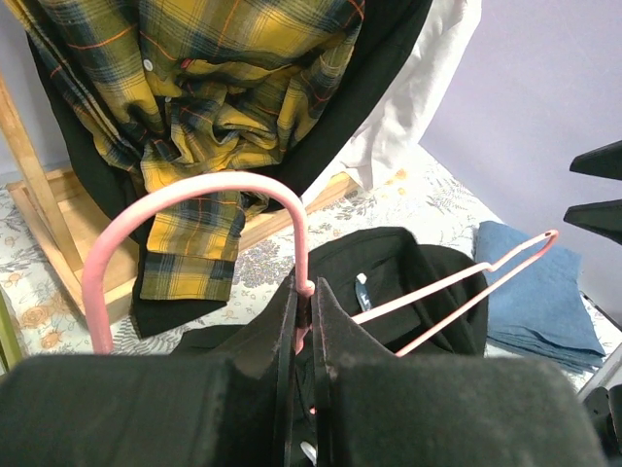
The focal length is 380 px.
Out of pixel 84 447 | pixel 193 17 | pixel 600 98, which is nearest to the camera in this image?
pixel 84 447

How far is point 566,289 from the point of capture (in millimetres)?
646

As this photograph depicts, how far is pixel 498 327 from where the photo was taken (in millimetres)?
559

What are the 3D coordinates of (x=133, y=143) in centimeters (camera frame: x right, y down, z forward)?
(-23.5, -12.5, 49.1)

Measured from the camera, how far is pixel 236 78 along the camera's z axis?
45.5cm

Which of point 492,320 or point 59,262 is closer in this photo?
point 59,262

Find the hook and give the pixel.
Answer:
(185, 195)

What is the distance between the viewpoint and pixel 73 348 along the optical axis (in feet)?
1.45

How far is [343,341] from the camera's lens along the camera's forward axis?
84 millimetres

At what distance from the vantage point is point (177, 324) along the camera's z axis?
481mm

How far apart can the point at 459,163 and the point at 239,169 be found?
53.7cm

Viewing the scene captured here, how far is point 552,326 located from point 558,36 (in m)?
0.48

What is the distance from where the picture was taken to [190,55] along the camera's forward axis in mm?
391

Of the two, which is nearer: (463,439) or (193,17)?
(463,439)

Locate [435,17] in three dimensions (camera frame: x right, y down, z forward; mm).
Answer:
(162, -291, 492)

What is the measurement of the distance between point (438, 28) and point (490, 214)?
399 mm

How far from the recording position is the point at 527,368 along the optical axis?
0.03 m

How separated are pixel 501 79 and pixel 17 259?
0.86 metres
